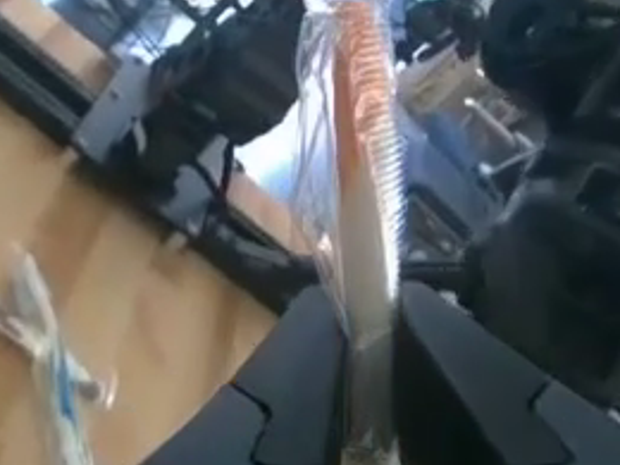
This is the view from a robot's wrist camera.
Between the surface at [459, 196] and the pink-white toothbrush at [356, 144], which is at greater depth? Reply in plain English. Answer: Of the pair the surface at [459, 196] and the pink-white toothbrush at [356, 144], the one farther out is the surface at [459, 196].
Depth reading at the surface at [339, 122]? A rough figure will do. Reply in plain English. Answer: From the viewpoint of this photo, the surface at [339, 122] is 10 centimeters away.
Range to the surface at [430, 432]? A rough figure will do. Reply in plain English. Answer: The range from the camera to the surface at [430, 432] is 8 centimeters.
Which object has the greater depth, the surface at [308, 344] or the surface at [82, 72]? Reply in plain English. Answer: Between the surface at [308, 344] and the surface at [82, 72], the greater distance from the camera belongs to the surface at [82, 72].
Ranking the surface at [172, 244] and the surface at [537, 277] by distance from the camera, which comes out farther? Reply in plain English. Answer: Of the surface at [172, 244] and the surface at [537, 277], the one farther from the camera is the surface at [172, 244].
